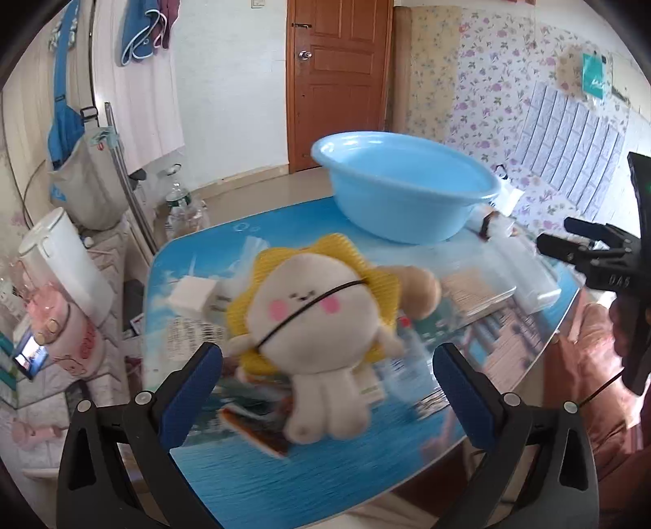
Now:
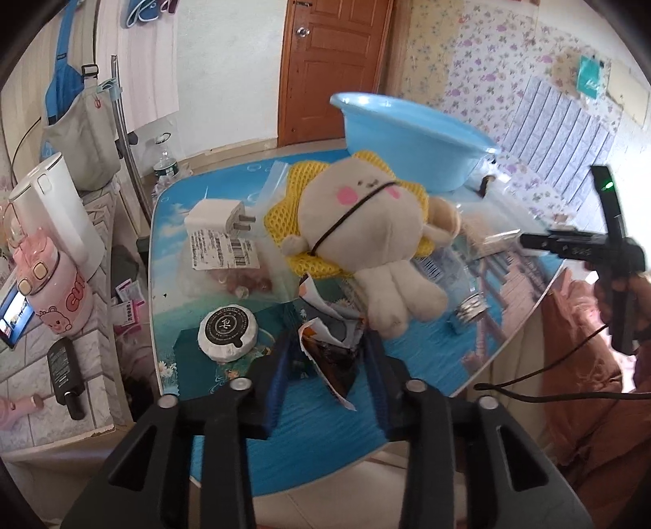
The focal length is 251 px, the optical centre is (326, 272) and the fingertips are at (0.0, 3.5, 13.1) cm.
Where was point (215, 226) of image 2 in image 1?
[191, 310]
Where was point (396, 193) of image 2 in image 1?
[335, 305]
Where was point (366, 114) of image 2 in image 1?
[348, 173]
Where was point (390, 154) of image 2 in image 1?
[377, 212]
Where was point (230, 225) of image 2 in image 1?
[206, 308]
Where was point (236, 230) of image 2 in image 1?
[214, 312]
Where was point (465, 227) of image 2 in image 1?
[452, 291]
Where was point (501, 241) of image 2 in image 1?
[490, 306]
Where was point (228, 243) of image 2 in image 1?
[200, 331]
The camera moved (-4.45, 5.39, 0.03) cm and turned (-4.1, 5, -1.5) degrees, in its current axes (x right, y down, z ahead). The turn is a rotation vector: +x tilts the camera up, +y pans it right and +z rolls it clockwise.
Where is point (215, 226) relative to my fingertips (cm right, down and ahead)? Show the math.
Match in image 1: (191, 310)
Lens distortion: too large to triangulate
Depth ≈ 18.9 cm
Right of the camera ≈ -9.2 cm
Down from the camera ≈ -3.8 cm
Offset = (right, down, depth) − fingertips = (-9.2, -3.8, 18.9) − (0.0, 3.5, 13.1) = (-9.2, -7.3, 5.8) cm
Between the fingers? no
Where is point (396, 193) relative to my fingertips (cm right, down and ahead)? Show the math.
Match in image 1: (335, 305)
Lens distortion: small
With the camera's turn undone = (335, 305) rotated by (4.1, -5, 1.5) degrees = (312, 287)
Parallax in y = 287 − 193 = 94 px
Pixels from centre = 287 − 272 = 15 px
Depth = (focal length × move down − pixels from centre × move ahead) / parallax = (251 × 5.39 − 15 × 0.03) / 94 = (1352.89 − 0.45) / 94 = 1352.44 / 94 = 14.4 cm
Right of the camera ≈ 4.2 cm
Down from the camera ≈ -4.8 cm
Offset = (right, down, depth) − fingertips = (4.2, -4.8, 14.4) − (0.0, 3.5, 13.1) = (4.2, -8.3, 1.3) cm
Between the fingers? no
